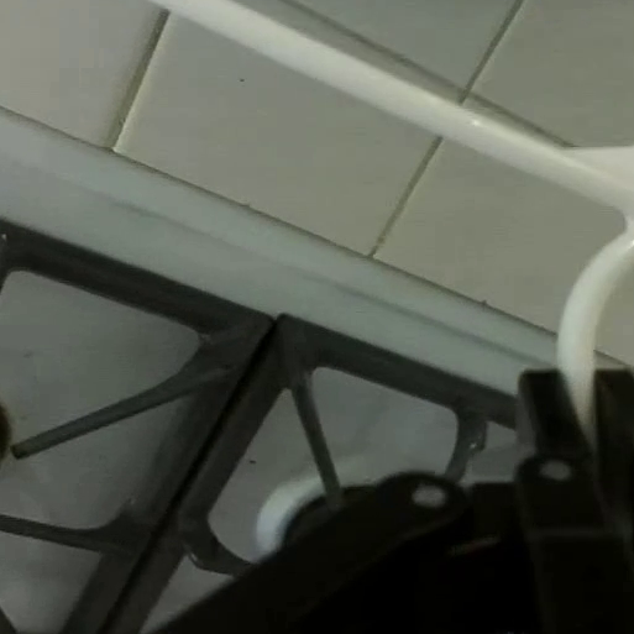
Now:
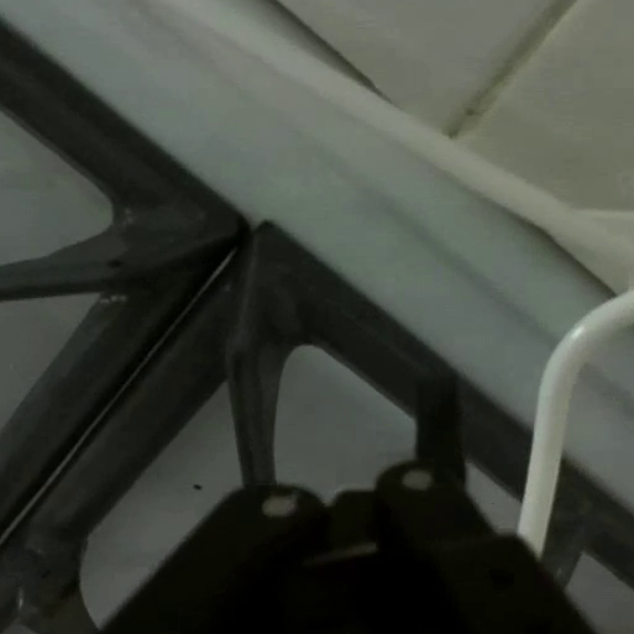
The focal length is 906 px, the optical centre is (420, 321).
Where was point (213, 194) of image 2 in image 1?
[252, 310]
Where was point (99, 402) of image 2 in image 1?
[209, 435]
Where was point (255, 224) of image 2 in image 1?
[276, 317]
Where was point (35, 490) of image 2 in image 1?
[176, 495]
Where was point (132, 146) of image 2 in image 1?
[203, 300]
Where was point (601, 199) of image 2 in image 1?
[452, 257]
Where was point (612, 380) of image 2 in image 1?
[478, 333]
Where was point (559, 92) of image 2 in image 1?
[420, 218]
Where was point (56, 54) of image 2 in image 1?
[151, 268]
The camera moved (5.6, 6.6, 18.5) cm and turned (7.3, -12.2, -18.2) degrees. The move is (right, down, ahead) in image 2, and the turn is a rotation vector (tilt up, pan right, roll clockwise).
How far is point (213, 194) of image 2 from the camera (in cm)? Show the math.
In image 1: (252, 310)
Lens distortion: small
Corrected for the turn = (252, 310) rotated by (-7.3, 12.2, 18.2) degrees = (437, 402)
Shift in x = 437 - 213 = 224 px
Pixels from centre = 437 - 420 = 17 px
Depth = (focal length * move right - pixels from centre * move ahead) / shift = (906 * 5.6 - 17 * 18.5) / 224 = (5073.6 - 314.5) / 224 = 4759.1 / 224 = 21.2 cm
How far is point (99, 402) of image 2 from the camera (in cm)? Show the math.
In image 1: (209, 435)
Lens distortion: small
Corrected for the turn = (209, 435) rotated by (-7.3, 12.2, 18.2) degrees = (358, 507)
Shift in x = 358 - 99 = 259 px
Pixels from centre = 358 - 420 = -62 px
Depth = (focal length * move right - pixels from centre * move ahead) / shift = (906 * 5.6 - (-62) * 18.5) / 259 = (5073.6 - (-1147)) / 259 = 6220.6 / 259 = 24.0 cm
